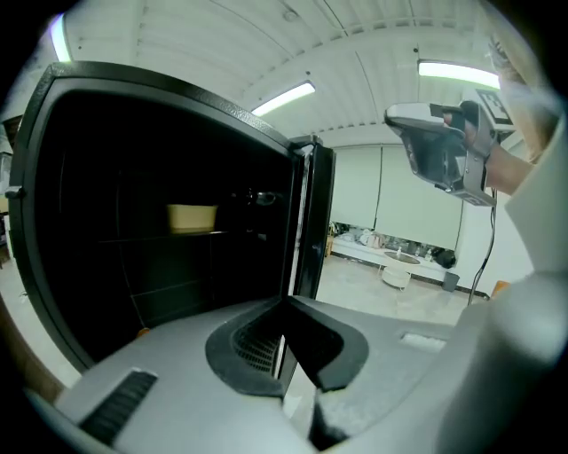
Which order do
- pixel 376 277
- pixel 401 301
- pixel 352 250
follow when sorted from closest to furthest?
pixel 401 301 < pixel 376 277 < pixel 352 250

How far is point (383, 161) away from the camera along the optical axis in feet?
8.238

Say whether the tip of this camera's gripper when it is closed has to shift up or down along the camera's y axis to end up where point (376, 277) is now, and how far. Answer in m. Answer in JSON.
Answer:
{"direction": "down", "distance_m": 0.880}

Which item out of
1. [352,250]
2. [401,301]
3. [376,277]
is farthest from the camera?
[352,250]

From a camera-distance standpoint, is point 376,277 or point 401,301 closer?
point 401,301

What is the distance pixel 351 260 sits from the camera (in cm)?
287.7

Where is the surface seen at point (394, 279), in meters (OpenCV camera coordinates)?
(1.658, 0.850, 1.690)

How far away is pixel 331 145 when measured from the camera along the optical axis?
2.970 m

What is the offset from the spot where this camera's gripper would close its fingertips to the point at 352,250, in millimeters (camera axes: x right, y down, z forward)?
(1446, 511, 2725)

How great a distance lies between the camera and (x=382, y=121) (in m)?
2.055

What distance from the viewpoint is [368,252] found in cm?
262.1

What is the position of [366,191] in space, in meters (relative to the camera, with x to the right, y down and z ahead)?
(1.805, -0.807, 2.816)

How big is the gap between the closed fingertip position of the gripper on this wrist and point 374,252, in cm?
308.3

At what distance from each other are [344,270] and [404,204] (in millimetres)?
1949

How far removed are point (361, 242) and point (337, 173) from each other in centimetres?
179.8

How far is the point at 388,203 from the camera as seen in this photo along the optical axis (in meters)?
2.554

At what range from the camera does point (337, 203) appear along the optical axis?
10.613 ft

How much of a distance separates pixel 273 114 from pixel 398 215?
343.8 centimetres

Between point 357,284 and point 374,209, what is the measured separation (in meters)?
1.815

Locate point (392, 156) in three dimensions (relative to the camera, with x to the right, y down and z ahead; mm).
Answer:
(2362, -1573, 2383)

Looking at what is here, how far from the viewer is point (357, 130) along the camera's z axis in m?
2.531

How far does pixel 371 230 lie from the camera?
2.793 m

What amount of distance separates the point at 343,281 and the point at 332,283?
229 millimetres

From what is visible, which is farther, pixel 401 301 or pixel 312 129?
pixel 312 129

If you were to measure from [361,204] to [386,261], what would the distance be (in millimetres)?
1385

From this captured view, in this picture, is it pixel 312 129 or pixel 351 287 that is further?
pixel 312 129
